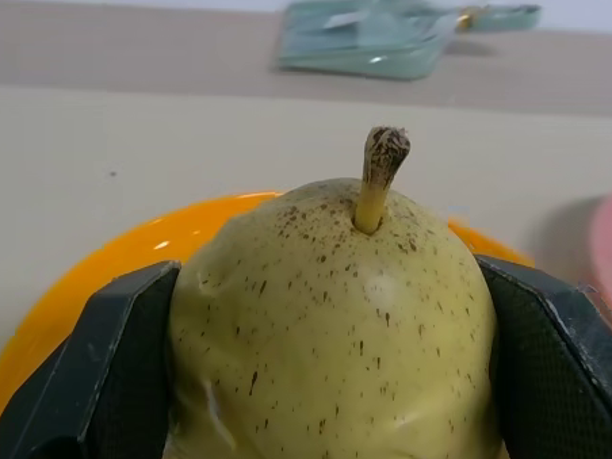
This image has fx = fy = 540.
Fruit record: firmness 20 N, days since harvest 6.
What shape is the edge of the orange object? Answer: Curved, like part of a circle
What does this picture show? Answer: A gripper with dark fingers is around a speckled yellow-green pear over something orange on a pale surface, with a blurry teal item behind and a bit of pink at the right edge.
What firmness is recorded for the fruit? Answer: 20 N
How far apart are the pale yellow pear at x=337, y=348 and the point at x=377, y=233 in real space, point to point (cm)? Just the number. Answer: 1.9
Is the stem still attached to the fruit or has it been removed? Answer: Still attached
